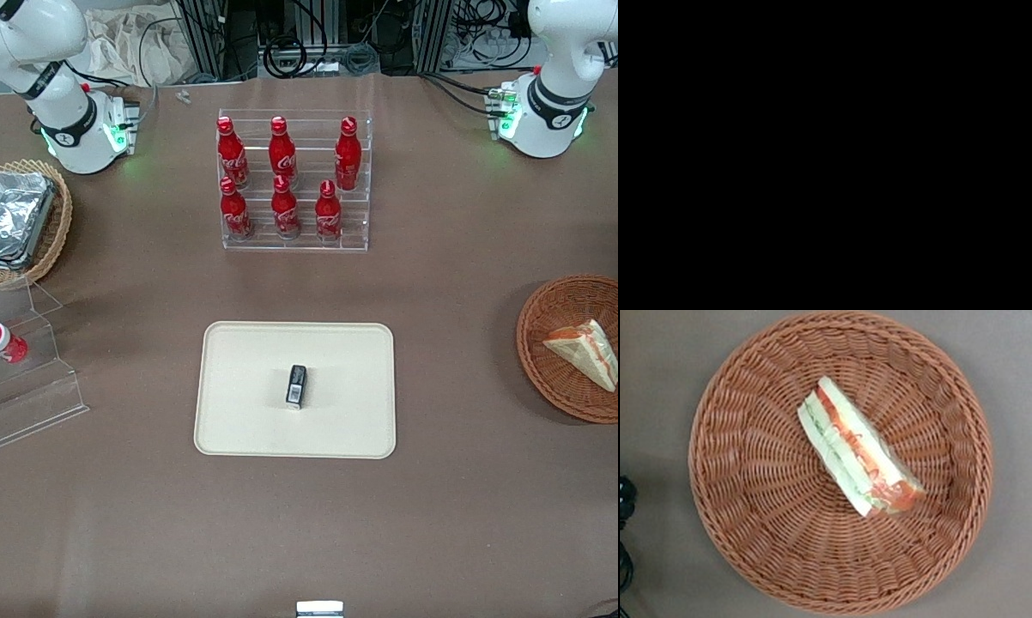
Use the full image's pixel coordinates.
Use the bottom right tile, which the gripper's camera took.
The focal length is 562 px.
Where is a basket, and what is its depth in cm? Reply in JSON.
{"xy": [751, 514], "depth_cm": 58.9}
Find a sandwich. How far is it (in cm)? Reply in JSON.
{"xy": [857, 449], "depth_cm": 48.1}
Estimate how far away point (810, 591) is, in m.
0.583
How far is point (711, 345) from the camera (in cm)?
56.7
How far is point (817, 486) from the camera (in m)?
0.585
